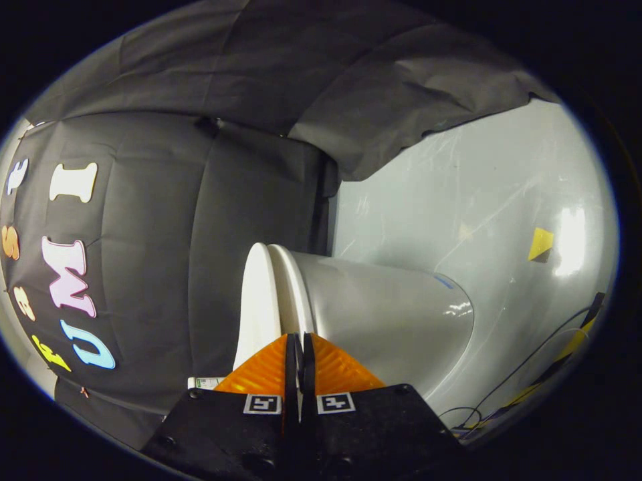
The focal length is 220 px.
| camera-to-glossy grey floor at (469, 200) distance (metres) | 0.319 |
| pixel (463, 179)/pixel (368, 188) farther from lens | pixel (368, 188) |
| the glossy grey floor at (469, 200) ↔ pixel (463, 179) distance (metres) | 0.050 |
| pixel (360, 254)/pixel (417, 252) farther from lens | pixel (360, 254) |
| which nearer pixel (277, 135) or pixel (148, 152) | pixel (148, 152) |
